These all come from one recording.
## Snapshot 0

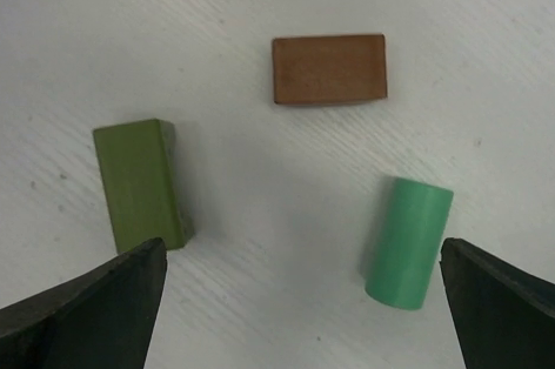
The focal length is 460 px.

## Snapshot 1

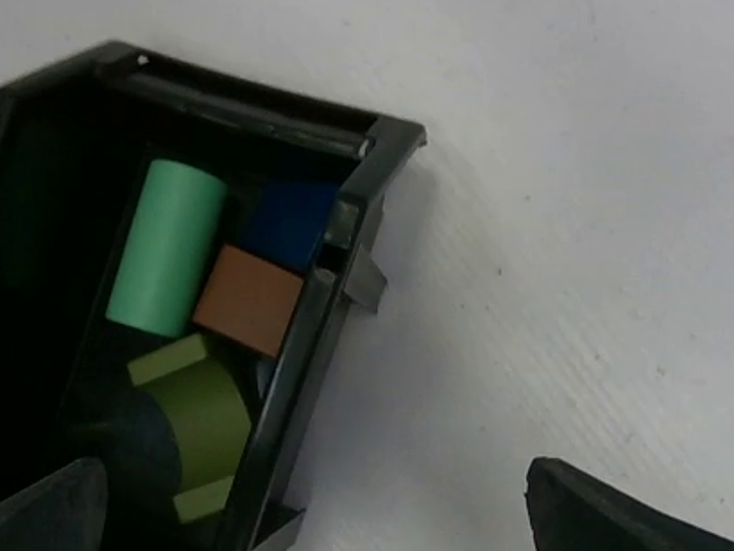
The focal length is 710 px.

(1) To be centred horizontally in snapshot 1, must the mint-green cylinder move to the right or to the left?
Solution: right
